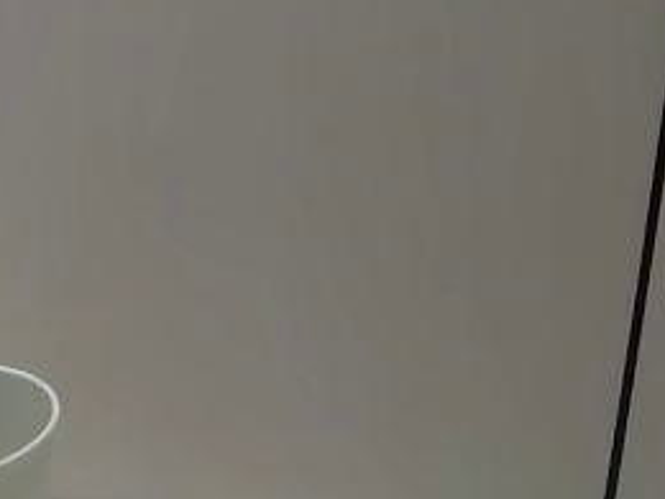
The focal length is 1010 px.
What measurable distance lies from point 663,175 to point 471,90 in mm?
77

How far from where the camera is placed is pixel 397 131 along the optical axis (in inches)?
15.42

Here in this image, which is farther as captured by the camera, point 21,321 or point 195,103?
point 21,321

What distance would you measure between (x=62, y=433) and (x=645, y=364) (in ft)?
0.854

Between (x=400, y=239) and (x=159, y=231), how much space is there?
10.1 centimetres

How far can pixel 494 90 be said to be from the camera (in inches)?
14.98

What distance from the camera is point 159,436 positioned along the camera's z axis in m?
0.455

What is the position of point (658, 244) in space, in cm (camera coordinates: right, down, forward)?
(12.2, -0.2, 38.7)

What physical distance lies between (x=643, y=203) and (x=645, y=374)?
2.77 inches

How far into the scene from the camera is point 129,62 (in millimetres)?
402

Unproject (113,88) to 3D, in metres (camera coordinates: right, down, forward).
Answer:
(-0.089, -0.065, 0.406)

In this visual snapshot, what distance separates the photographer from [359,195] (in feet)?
1.321

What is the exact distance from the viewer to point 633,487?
421mm

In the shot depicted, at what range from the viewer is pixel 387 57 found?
1.258 feet

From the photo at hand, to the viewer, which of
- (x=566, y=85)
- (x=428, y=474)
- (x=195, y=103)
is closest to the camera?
(x=566, y=85)

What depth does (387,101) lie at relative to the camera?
389mm

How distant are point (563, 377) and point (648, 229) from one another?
0.226 ft

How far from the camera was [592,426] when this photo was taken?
0.416 metres

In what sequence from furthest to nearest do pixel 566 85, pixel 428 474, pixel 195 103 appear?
pixel 428 474 → pixel 195 103 → pixel 566 85

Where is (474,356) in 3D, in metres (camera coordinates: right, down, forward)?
(0.058, 0.044, 0.415)

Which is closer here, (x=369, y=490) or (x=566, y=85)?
(x=566, y=85)

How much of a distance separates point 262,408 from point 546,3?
204 millimetres

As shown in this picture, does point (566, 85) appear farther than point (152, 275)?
No
